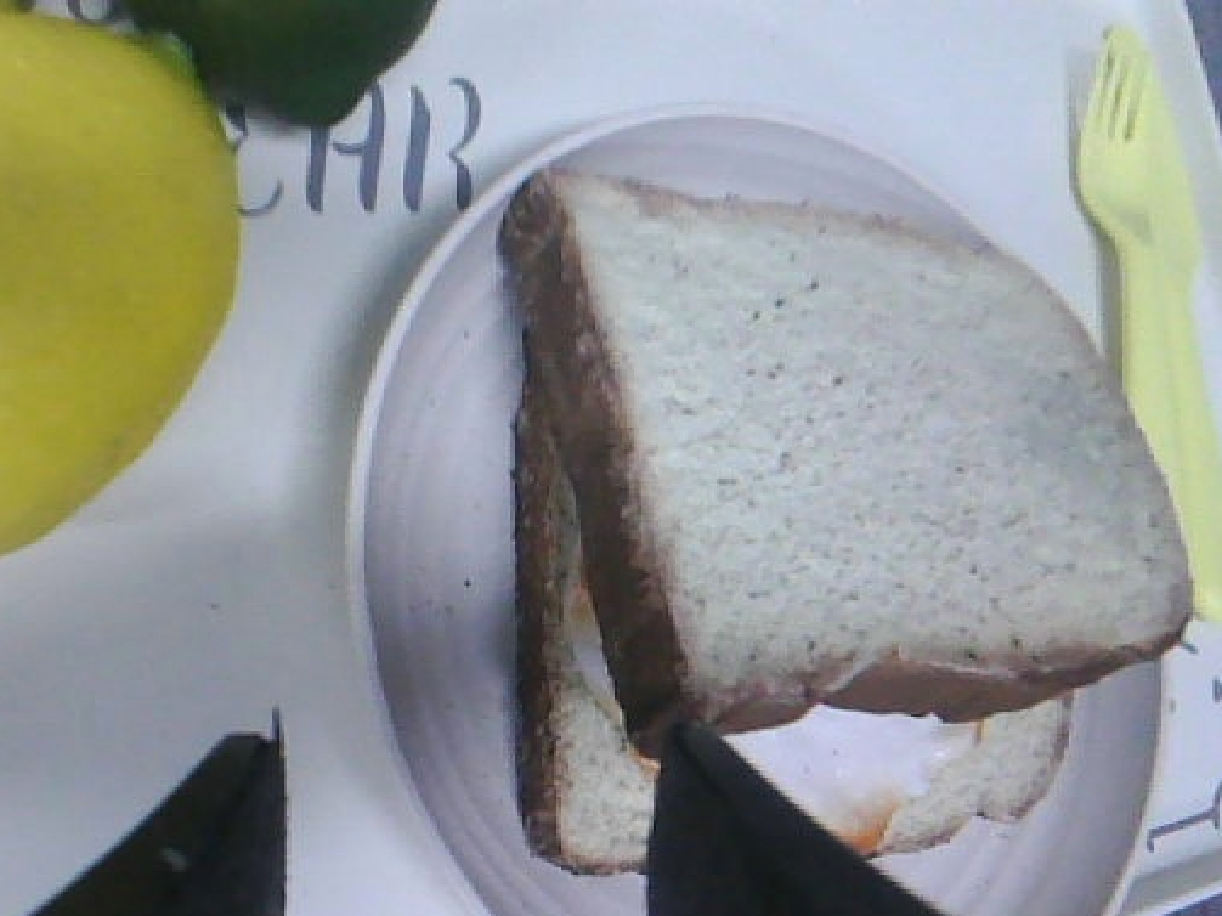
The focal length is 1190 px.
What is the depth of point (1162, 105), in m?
0.353
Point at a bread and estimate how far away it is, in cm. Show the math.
Pixel: (870, 487)
Edges: (787, 204), (924, 713)
Size in the image = √((924 - 787)² + (713 - 204)²) = 527 px
Actual size ≈ 10.5 cm
Depth = focal length · actual size / size in the image = 1190 · 10.5 / 527 = 23.7 cm
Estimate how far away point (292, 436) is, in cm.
23.2
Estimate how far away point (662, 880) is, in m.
0.114
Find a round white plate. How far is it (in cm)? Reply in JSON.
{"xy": [1038, 885], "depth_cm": 26.9}
